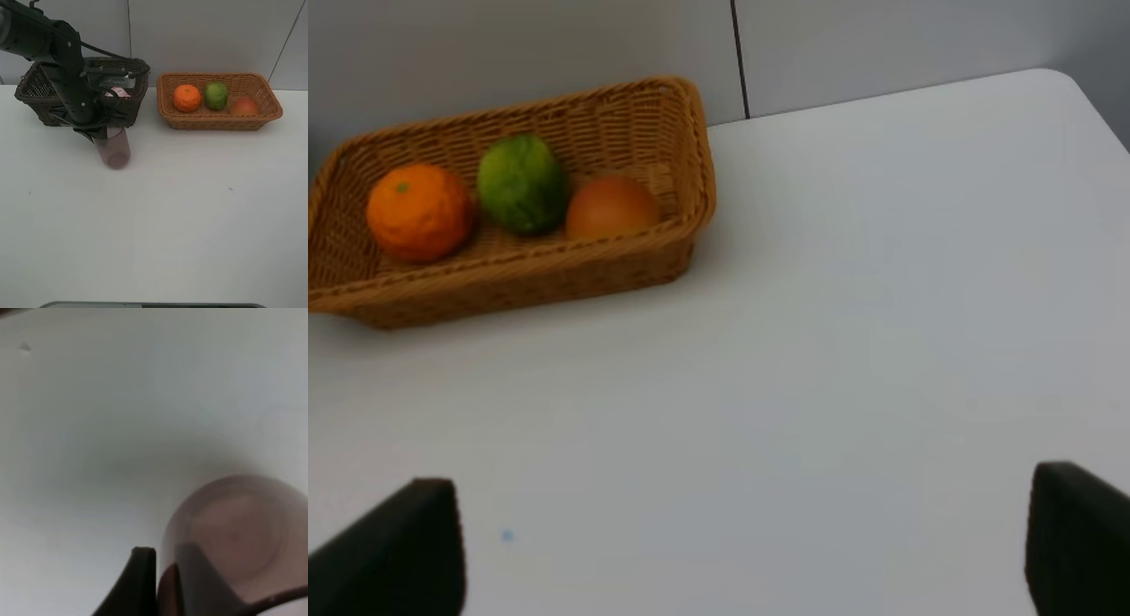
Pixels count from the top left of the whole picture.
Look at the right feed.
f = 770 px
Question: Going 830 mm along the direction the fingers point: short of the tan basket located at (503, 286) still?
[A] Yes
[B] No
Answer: B

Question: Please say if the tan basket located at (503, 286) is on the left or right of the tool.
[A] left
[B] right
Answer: A

